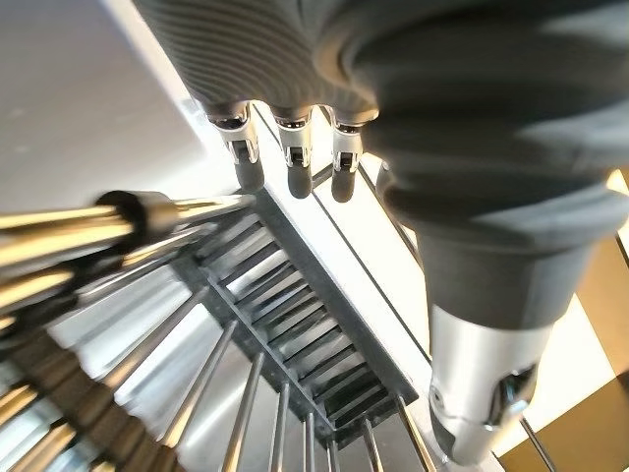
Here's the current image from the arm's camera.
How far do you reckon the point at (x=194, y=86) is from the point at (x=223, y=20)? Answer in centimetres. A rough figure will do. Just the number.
3

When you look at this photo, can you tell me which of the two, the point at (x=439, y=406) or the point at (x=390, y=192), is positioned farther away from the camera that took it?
point at (x=439, y=406)

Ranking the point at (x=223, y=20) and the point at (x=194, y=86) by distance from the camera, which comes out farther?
point at (x=194, y=86)

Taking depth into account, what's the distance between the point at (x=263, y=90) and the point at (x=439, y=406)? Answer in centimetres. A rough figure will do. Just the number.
10

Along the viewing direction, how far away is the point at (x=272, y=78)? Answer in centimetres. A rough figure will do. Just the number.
8

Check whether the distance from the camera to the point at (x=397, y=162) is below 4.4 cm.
No

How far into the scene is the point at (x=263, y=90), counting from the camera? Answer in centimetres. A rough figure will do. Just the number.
9

